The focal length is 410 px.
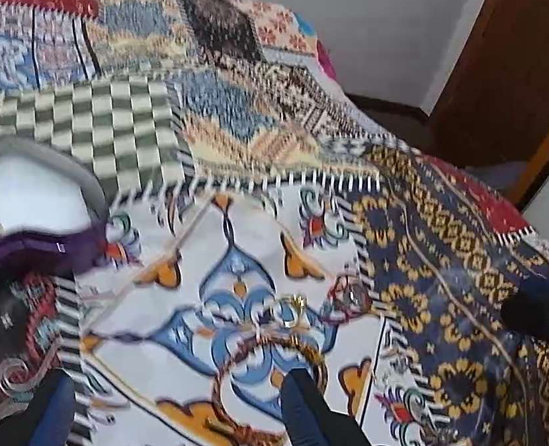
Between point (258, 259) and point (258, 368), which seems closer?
point (258, 368)

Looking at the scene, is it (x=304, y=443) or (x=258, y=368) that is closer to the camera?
(x=304, y=443)

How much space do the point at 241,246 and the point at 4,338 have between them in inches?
5.66

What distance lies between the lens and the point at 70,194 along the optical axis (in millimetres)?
205

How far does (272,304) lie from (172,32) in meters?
0.519

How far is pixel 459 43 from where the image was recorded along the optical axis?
196.2cm

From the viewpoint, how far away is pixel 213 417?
0.545 feet

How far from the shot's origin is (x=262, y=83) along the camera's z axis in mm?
639

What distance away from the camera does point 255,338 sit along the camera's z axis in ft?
0.683

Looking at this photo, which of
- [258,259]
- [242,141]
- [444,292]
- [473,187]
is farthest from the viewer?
[473,187]

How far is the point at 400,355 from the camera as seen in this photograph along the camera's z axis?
0.241m

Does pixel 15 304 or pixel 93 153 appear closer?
pixel 15 304

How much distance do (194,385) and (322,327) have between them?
0.091m

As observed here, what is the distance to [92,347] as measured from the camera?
16.3 cm

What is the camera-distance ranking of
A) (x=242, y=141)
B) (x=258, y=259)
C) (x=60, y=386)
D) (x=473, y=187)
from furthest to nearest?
(x=473, y=187)
(x=242, y=141)
(x=258, y=259)
(x=60, y=386)

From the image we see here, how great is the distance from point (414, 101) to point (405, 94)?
0.342 ft

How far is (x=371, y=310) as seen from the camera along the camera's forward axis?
0.263 metres

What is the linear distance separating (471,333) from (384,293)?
7.2cm

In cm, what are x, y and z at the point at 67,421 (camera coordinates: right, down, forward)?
(-5.3, 5.2, 8.8)

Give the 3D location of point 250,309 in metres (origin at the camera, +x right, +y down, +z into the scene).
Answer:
(-0.013, 0.049, 0.229)

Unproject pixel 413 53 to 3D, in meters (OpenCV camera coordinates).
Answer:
(0.792, -0.915, 1.994)

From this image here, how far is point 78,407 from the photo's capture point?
0.138m

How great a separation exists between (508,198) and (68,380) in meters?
1.469
